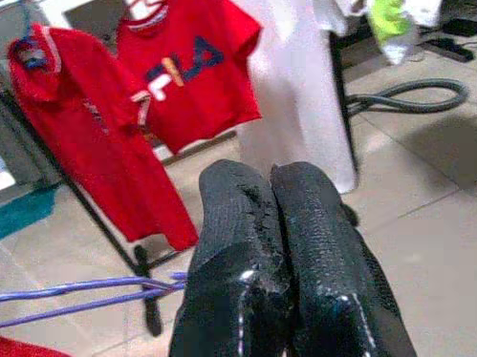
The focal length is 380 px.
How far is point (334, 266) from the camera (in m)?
0.061
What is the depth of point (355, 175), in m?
1.179
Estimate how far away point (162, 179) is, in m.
0.941
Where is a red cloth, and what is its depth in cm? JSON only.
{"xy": [199, 30], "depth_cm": 88.7}
